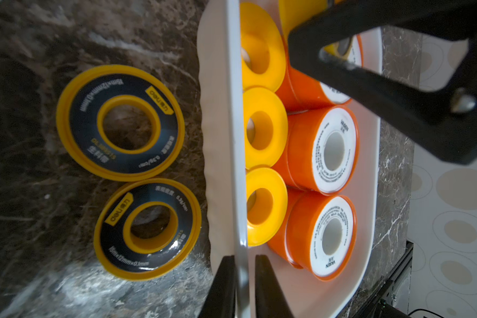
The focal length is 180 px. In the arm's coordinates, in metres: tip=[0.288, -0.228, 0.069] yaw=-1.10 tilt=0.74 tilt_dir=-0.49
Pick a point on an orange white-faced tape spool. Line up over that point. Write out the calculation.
Orange white-faced tape spool: pixel (321, 230)
Spot straight below the gripper: (213, 237)
Error right in the image ≈ 0.084 m
Error up in the image ≈ -0.008 m, ignoring height (the point only appears above the landing spot because of the viewpoint)
Image right, in the arm's axes = (cos(yaw), sin(yaw)) = (cos(-1.10), sin(-1.10)) = (0.454, -0.891)
Image up, in the arm's axes = (-sin(yaw), cos(yaw)) = (0.891, 0.454)
Move = error right * image right + error up * image up = 0.084 * (0.454, -0.891) + (-0.008) * (0.891, 0.454) = (0.031, -0.078) m
New position = tip + move = (0.288, -0.228) + (0.031, -0.078) = (0.319, -0.306) m
Length of the move = sqrt(0.031^2 + (-0.078)^2) = 0.084 m
Lined up before moving (within 0.02 m)? 0.084 >= 0.02, so no
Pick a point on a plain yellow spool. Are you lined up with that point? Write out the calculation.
Plain yellow spool: pixel (267, 203)
Spot straight below the gripper: (213, 237)
Error right in the image ≈ 0.047 m
Error up in the image ≈ 0.014 m
Image right, in the arm's axes = (cos(yaw), sin(yaw)) = (cos(-1.10), sin(-1.10)) = (0.454, -0.891)
Image up, in the arm's axes = (-sin(yaw), cos(yaw)) = (0.891, 0.454)
Move = error right * image right + error up * image up = 0.047 * (0.454, -0.891) + 0.014 * (0.891, 0.454) = (0.034, -0.036) m
New position = tip + move = (0.288, -0.228) + (0.034, -0.036) = (0.322, -0.264) m
Length of the move = sqrt(0.034^2 + (-0.036)^2) = 0.050 m
Lined up (within 0.02 m)? 0.050 >= 0.02, so no
